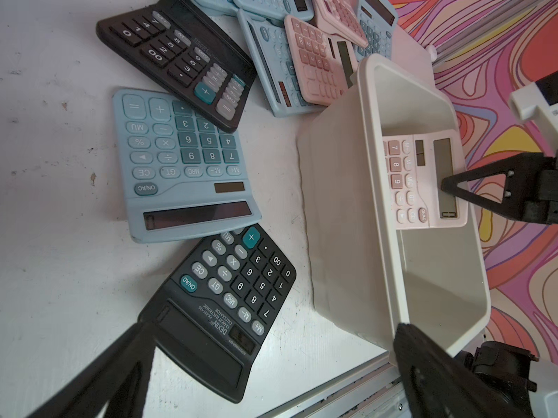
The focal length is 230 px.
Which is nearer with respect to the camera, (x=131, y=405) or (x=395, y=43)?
(x=131, y=405)

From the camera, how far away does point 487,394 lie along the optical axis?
5.9 cm

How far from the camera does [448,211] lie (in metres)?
0.304

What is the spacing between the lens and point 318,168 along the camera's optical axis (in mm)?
297

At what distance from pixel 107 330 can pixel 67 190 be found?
0.377ft

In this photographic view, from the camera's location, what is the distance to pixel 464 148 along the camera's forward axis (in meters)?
0.678

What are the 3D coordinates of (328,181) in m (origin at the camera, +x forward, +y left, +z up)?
(0.280, -0.060, 0.032)

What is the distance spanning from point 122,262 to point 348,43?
1.474ft

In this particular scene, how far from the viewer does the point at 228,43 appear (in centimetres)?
28.4

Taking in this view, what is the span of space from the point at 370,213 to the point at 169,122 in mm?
216

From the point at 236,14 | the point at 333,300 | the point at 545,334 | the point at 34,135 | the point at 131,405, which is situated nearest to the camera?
the point at 131,405

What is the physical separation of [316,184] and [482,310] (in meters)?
0.263

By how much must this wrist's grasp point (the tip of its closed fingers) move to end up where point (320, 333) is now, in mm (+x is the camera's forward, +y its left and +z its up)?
(228, -54, -112)

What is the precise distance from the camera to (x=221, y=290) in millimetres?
234

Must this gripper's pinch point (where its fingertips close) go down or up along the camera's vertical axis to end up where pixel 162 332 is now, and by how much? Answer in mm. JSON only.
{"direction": "down", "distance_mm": 42}

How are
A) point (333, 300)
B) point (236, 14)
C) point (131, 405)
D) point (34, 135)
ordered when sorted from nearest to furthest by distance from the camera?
point (131, 405)
point (34, 135)
point (333, 300)
point (236, 14)

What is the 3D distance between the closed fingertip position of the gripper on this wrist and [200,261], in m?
0.157

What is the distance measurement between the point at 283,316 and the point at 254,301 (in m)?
0.062

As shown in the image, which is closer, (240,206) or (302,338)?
(240,206)

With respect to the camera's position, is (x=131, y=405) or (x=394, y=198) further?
(x=394, y=198)

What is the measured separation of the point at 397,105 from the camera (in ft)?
0.984

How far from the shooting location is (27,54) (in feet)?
0.651

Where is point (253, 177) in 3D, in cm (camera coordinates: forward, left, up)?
(30.0, 3.2, 3.8)

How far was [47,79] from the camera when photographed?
0.204 meters

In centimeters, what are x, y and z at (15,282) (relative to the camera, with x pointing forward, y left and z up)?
(17.9, 19.3, -5.0)

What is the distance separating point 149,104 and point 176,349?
0.688ft

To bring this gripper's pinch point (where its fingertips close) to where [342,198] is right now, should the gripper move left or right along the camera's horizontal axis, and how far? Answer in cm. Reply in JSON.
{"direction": "right", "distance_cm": 6.9}
